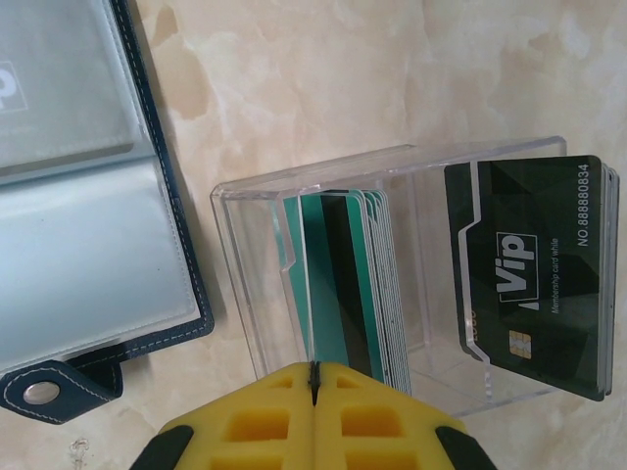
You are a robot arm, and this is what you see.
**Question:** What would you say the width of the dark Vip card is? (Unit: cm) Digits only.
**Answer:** 5.4

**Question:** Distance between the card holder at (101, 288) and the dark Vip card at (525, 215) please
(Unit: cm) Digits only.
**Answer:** 15.4

